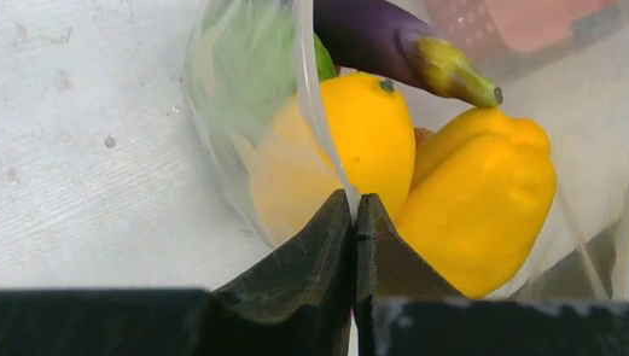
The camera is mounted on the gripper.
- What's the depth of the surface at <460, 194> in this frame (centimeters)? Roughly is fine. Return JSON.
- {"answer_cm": 21}
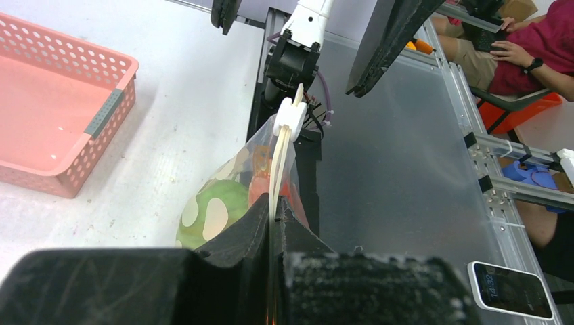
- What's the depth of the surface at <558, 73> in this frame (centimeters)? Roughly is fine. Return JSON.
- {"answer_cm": 143}
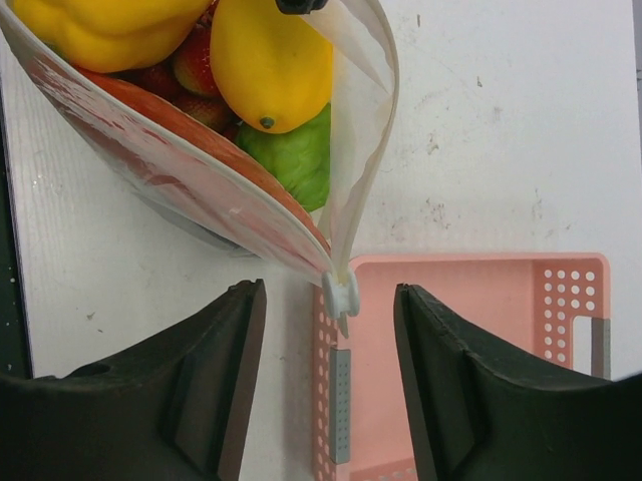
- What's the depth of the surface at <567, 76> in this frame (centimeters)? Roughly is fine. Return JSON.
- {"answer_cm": 51}
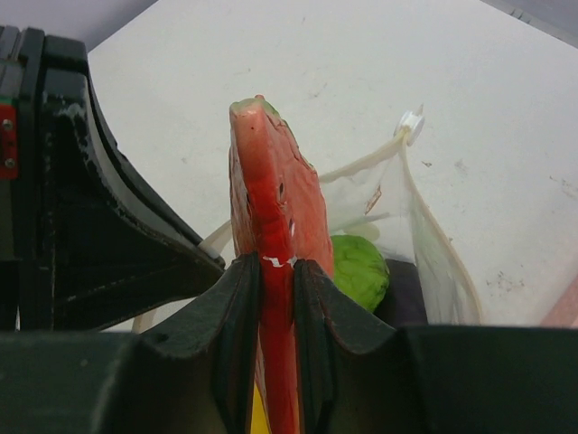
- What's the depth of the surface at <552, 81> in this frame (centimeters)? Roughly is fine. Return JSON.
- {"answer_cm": 50}
